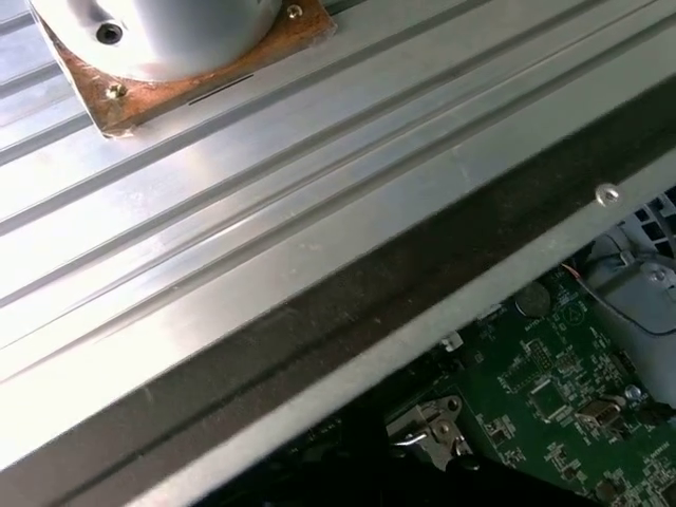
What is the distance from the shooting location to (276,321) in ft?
0.213

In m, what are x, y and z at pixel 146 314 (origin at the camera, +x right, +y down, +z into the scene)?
(-0.107, 0.031, 0.231)

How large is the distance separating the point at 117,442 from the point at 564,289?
0.761 ft

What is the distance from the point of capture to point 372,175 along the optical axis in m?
0.260

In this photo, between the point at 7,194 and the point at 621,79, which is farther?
the point at 621,79

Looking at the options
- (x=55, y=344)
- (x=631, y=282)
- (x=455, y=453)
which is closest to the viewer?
(x=455, y=453)

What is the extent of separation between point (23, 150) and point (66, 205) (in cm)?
4.3

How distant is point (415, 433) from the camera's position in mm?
202

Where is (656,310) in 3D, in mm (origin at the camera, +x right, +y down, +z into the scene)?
(190, 31, 247)

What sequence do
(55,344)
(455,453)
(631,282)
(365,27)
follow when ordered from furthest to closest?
(365,27), (631,282), (55,344), (455,453)

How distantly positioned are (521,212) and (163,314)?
0.685 ft

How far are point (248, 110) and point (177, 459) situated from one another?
23.7cm

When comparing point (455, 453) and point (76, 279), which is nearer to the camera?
point (455, 453)

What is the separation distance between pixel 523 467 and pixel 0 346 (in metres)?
0.280

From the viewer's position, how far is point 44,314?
22.6 cm

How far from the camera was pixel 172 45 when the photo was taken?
0.775 feet

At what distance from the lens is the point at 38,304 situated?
22.7 centimetres

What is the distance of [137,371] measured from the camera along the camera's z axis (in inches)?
8.82

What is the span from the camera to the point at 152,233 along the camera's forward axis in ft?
0.788

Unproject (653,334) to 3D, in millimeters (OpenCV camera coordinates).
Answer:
(158, 38, 207)

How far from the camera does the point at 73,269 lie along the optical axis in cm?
23.2

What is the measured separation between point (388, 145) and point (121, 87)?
6.47 inches

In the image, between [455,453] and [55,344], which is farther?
[55,344]
